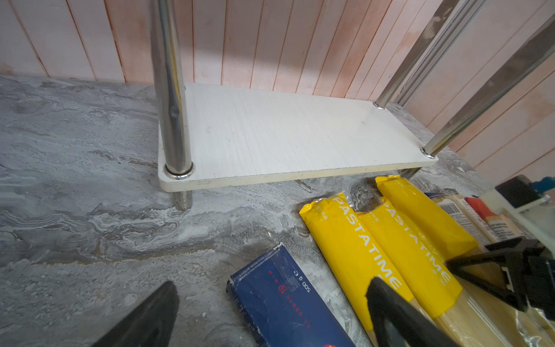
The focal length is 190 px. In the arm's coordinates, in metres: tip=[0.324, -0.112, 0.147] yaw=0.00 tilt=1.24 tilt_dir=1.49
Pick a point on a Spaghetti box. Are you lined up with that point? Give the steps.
Spaghetti box: at (290, 318)
Where the gripper would land if lowered straight down: (237, 335)
Offset right in the image: about 0.042 m
Offset up in the image: about 0.007 m
Image right, in the arm's axes = (cos(yaw), sin(yaw)) = (cos(0.00), sin(0.00)) = (1.000, 0.000)
Image up, in the arm's axes = (-sin(yaw), cos(yaw)) = (0.000, 1.000)
Move = offset right * image right + offset up * image up = 0.042 * (1.000, 0.000) + 0.007 * (0.000, 1.000) = (0.042, 0.007) m
Target = tip + move = (0.324, -0.112) + (0.042, 0.007) = (0.366, -0.105) m
Distance to move = sqrt(0.042^2 + 0.007^2) = 0.043 m
Lined up (within 0.02 m)? 0.043 >= 0.02, so no
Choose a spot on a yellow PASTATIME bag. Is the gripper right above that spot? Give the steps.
Yellow PASTATIME bag: at (453, 241)
Where the gripper would land if lowered straight down: (237, 335)
Offset right in the image: about 0.312 m
Offset up in the image: about 0.109 m
Image right, in the arm's axes = (cos(yaw), sin(yaw)) = (cos(0.00), sin(0.00)) = (1.000, 0.000)
Image up, in the arm's axes = (-sin(yaw), cos(yaw)) = (0.000, 1.000)
Move = offset right * image right + offset up * image up = 0.312 * (1.000, 0.000) + 0.109 * (0.000, 1.000) = (0.312, 0.109) m
Target = tip + move = (0.324, -0.112) + (0.312, 0.109) = (0.636, -0.003) m
Distance to move = sqrt(0.312^2 + 0.109^2) = 0.330 m
Lined up (within 0.02 m)? 0.330 >= 0.02, so no
